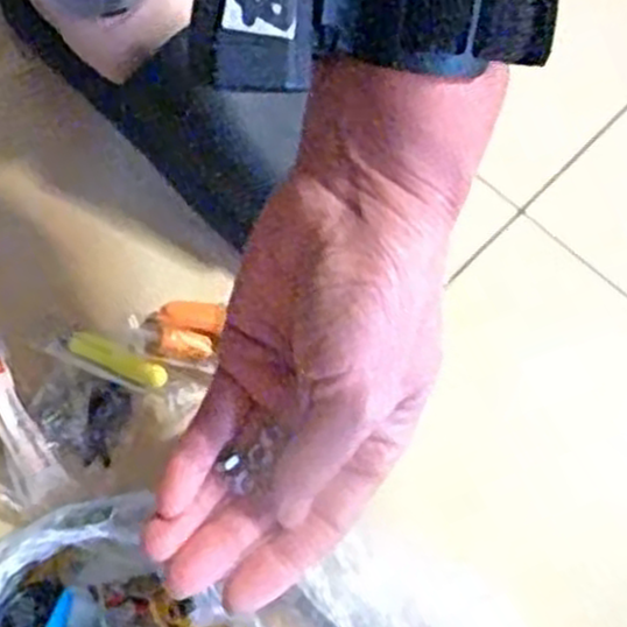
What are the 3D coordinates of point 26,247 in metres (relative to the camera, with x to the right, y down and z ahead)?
(-0.140, -0.032, 0.438)

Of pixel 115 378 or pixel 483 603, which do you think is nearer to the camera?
pixel 115 378

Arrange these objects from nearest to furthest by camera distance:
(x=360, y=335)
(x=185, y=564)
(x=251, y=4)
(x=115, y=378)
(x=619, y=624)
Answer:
(x=251, y=4) → (x=360, y=335) → (x=185, y=564) → (x=115, y=378) → (x=619, y=624)

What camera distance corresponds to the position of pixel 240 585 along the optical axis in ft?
1.043

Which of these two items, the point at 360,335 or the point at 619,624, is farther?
the point at 619,624

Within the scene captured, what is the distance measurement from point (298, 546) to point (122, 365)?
127 mm

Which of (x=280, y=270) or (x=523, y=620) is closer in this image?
(x=280, y=270)

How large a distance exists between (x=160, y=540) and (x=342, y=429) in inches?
2.94

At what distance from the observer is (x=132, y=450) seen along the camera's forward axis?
15.99 inches

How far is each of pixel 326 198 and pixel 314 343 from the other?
45 millimetres

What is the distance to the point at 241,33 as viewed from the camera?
9.94 inches

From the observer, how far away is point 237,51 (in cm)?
25.3

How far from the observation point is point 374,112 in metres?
0.274

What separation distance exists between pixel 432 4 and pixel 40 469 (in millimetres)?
245

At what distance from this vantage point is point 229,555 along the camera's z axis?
0.316 meters

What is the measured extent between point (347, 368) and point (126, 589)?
0.520 ft

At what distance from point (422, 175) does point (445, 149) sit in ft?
0.033

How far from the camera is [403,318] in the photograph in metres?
0.282

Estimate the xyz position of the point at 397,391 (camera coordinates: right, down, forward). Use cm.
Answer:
(2.6, 2.4, 29.4)

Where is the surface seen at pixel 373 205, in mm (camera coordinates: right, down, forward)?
(18, -33, 280)

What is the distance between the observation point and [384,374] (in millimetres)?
286

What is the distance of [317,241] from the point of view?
28.5cm

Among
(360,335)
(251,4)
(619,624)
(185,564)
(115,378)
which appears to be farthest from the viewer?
(619,624)
